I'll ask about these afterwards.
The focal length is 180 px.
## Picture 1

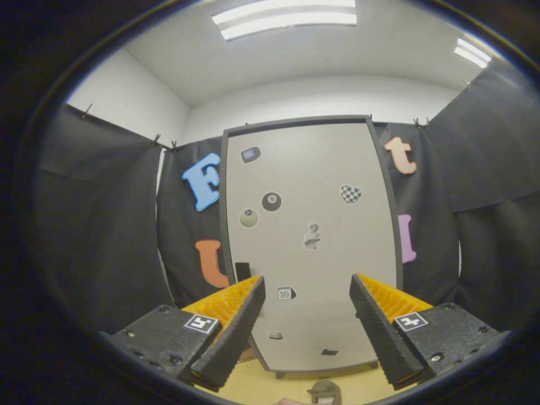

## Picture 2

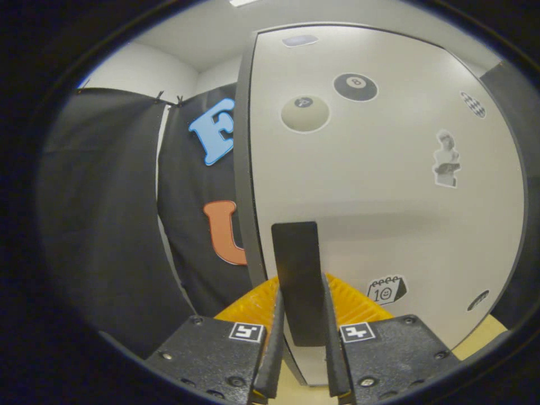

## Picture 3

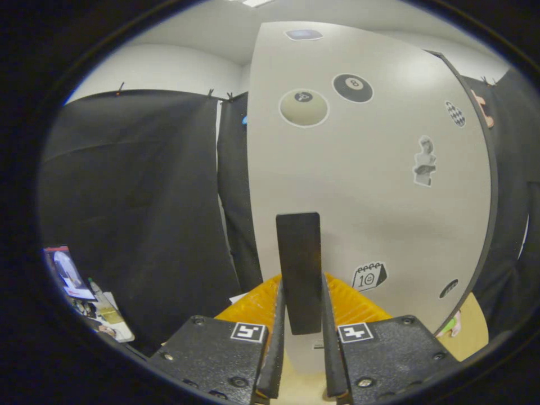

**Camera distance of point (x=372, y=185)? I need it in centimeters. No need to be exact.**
14

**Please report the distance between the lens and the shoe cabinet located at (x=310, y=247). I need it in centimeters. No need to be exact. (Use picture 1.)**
35

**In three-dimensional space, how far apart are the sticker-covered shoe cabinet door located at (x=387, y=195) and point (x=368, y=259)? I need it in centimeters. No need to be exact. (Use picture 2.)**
6

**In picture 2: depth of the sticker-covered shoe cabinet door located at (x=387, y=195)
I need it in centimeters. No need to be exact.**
12

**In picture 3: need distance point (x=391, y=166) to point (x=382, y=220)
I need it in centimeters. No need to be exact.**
6

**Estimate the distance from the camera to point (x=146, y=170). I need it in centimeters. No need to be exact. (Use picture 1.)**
101

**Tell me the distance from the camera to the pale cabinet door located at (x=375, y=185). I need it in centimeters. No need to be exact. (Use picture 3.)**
14

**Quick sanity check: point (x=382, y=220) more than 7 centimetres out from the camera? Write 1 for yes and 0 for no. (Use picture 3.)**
1

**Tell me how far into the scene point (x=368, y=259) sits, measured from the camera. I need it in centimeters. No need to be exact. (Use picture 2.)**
13

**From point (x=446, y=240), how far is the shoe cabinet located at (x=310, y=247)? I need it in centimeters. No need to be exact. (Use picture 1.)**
92

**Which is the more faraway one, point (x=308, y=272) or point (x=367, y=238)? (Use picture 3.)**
point (x=367, y=238)

